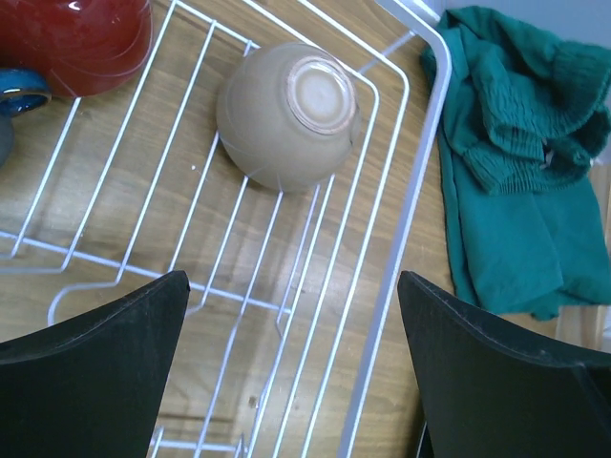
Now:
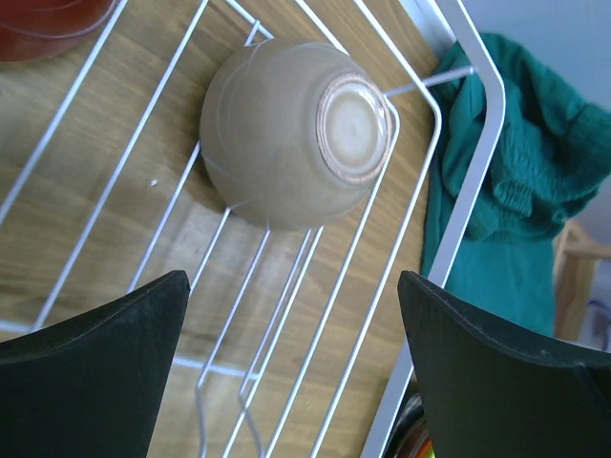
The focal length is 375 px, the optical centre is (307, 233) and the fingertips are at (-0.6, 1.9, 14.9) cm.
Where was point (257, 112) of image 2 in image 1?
[247, 97]
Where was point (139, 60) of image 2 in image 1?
[173, 84]
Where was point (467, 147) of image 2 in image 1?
[462, 108]
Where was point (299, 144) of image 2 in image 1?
[278, 112]
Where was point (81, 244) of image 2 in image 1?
[144, 213]
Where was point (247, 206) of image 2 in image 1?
[262, 173]
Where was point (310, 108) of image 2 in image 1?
[281, 85]
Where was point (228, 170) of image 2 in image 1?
[239, 146]
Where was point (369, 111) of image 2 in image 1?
[332, 79]
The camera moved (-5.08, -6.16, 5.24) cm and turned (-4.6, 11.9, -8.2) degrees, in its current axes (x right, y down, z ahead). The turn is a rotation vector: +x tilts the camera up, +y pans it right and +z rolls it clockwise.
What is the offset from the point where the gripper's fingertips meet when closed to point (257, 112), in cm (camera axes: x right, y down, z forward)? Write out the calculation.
Match in image 1: (247, 97)
Lens distortion: small
Without the rotation = (247, 97) rotated by (4.6, -11.9, 8.2) degrees = (184, 40)
Disparity in x = 184 - 257 = -73 px
Pixels from centre = 184 - 307 = -123 px
Depth = (focal length · move right - pixels from centre · move ahead) / disparity = (375 · (-5.08) - (-123) · 5.24) / (-73) = (-1905 - (-644.52)) / (-73) = -1260.48 / (-73) = 17.3 cm
Right of the camera = (x - centre x) · depth / focal length = (257 - 307) · 17.3 / 375 = -2.3 cm
Down from the camera = (y - centre y) · depth / focal length = (112 - 233) · 17.3 / 375 = -5.6 cm
Offset = (right, down, depth) - fingertips = (-2.3, -5.6, 17.3) - (-0.6, 1.9, 14.9) = (-1.7, -7.5, 2.4) cm
Between the fingers? no
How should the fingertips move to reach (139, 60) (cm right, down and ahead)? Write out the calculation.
Match in image 1: (173, 84)
Lens distortion: small
Without the rotation = (173, 84) rotated by (4.6, -11.9, 8.2) degrees = (99, 4)
Disparity in y = 4 - 60 = -56 px
Pixels from centre = 4 - 233 = -229 px
Depth = (focal length · move down - pixels from centre · move ahead) / disparity = (375 · (-6.16) - (-229) · 5.24) / (-56) = (-2310 - (-1199.96)) / (-56) = -1110.04 / (-56) = 19.8 cm
Right of the camera ≈ -9.0 cm
Down from the camera ≈ -9.3 cm
Offset = (right, down, depth) - fingertips = (-9.0, -9.3, 19.8) - (-0.6, 1.9, 14.9) = (-8.4, -11.2, 4.9) cm
Between the fingers? no
